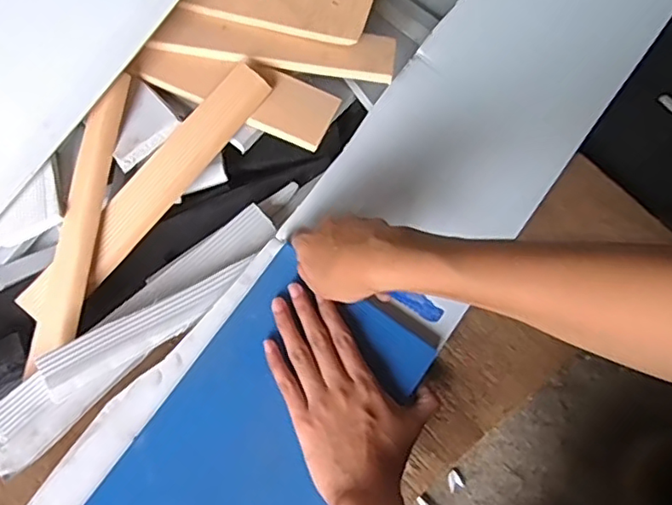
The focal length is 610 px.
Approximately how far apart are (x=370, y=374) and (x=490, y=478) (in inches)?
7.03

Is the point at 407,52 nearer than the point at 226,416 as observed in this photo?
No

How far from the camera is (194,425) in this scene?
0.474m

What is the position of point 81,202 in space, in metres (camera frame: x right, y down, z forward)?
(-0.216, -0.042, 0.495)

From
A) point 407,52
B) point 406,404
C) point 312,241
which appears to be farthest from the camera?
point 407,52

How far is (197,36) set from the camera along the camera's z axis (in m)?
0.526

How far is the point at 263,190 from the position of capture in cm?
57.9

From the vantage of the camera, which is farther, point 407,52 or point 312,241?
point 407,52

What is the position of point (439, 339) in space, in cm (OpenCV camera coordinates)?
(8.2, 6.9, 51.2)

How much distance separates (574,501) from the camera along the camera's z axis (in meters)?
0.565

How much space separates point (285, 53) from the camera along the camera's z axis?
526mm

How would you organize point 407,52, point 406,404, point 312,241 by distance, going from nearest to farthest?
1. point 312,241
2. point 406,404
3. point 407,52

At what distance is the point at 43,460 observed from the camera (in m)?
0.474

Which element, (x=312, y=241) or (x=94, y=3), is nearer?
(x=312, y=241)

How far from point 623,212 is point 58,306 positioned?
19.71 inches

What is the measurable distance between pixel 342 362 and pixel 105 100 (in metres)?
0.298

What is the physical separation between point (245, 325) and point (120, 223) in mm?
143

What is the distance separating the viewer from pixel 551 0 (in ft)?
1.925

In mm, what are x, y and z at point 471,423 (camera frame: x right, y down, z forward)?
(107, 136, 516)

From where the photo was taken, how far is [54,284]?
494 mm

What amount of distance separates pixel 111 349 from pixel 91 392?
36mm

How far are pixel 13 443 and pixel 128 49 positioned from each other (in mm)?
329

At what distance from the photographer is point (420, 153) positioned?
0.558 metres
